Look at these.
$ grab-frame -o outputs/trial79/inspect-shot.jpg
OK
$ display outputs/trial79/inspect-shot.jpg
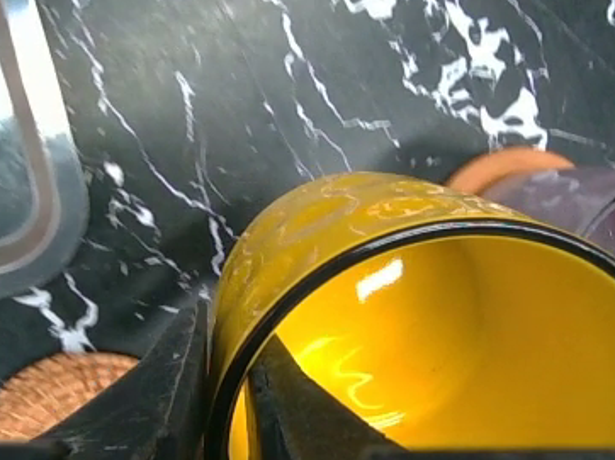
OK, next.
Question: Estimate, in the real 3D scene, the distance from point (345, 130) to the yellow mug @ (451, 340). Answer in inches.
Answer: 5.2 inches

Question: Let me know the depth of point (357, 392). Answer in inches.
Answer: 7.3 inches

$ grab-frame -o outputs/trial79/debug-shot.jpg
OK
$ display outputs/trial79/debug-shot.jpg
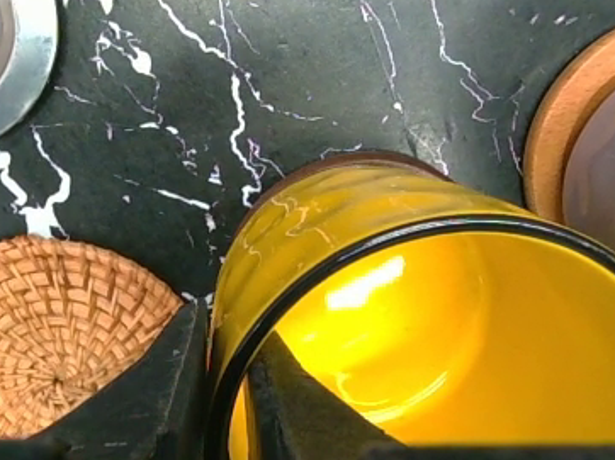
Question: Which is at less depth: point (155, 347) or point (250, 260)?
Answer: point (155, 347)

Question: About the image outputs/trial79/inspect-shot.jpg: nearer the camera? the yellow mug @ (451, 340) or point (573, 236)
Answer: point (573, 236)

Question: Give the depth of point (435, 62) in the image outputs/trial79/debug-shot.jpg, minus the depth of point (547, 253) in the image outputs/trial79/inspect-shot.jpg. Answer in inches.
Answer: 3.0 inches

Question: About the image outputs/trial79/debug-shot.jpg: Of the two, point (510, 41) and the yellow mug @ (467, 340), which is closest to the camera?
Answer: the yellow mug @ (467, 340)

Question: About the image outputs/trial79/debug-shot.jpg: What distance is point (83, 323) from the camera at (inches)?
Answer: 8.5 inches

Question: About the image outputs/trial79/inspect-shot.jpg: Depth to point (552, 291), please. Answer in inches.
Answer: 5.7 inches

